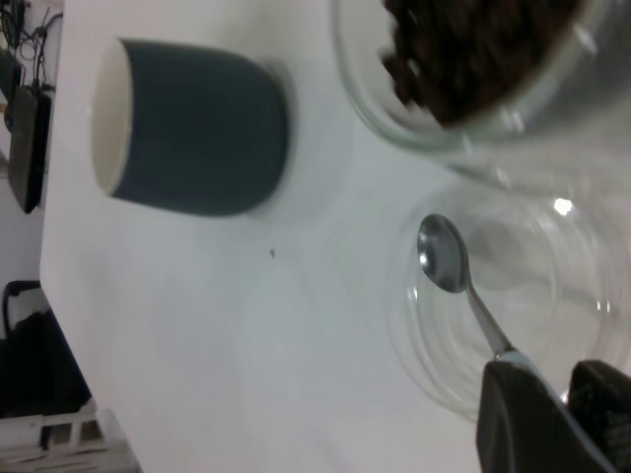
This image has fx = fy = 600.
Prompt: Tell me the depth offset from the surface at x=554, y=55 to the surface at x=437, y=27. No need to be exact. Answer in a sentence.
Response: Seen from the camera, the surface at x=437, y=27 lies further off than the surface at x=554, y=55 by about 4 centimetres.

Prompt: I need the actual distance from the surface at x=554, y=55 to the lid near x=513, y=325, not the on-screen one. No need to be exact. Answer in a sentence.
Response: A straight line from the surface at x=554, y=55 to the lid near x=513, y=325 would be 12 centimetres long.

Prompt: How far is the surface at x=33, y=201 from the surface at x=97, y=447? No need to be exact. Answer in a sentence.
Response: The distance from the surface at x=33, y=201 to the surface at x=97, y=447 is 66 centimetres.

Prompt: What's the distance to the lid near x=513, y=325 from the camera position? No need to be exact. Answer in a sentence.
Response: The depth of the lid near x=513, y=325 is 21 centimetres.

